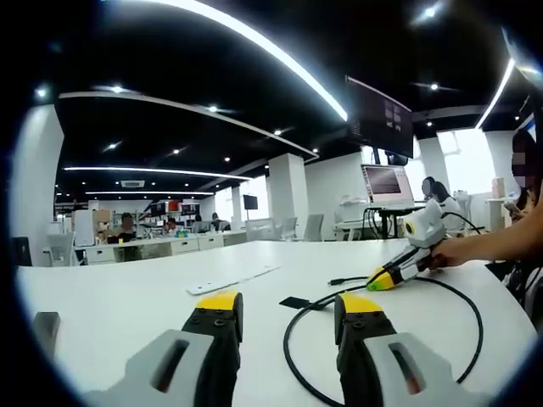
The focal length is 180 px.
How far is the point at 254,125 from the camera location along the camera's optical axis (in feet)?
11.097

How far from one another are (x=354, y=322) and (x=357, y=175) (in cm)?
515.9

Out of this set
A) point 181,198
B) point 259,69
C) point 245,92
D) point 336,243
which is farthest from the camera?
point 181,198

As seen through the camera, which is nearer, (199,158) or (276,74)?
(276,74)

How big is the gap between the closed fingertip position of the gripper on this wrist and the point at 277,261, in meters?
0.523

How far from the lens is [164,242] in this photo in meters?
1.779

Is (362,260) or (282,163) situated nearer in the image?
(362,260)

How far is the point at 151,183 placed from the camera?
196.52 inches

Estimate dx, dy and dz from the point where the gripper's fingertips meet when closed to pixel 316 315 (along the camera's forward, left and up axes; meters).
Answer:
(0.117, -0.051, -0.115)

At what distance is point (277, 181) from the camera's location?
16.224ft

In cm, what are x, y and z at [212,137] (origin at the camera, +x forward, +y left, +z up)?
(362.8, 166.2, 163.0)

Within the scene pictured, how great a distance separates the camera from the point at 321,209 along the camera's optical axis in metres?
5.318

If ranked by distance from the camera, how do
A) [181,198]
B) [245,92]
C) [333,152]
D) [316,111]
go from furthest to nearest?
[181,198], [333,152], [316,111], [245,92]

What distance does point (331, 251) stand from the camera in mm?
703

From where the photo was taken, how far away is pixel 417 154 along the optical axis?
143.11 inches

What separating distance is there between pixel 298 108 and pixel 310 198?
3048 mm

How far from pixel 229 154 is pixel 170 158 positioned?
167.9 centimetres

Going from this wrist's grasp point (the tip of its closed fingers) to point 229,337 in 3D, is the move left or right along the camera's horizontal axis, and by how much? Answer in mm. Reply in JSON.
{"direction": "left", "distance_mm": 21}

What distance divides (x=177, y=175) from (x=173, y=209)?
44.86 inches

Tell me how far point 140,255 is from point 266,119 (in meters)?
3.429

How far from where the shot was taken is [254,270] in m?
0.525

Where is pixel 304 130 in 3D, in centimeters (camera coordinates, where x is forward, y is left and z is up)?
(379.4, -43.2, 179.8)

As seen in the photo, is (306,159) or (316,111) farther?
(306,159)

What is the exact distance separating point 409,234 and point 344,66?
266.9cm

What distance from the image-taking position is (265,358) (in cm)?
14.8

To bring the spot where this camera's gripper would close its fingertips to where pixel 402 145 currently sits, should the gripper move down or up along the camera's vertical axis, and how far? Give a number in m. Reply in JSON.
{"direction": "up", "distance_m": 0.451}

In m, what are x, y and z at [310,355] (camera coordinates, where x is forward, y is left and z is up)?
(0.148, -0.028, -0.163)
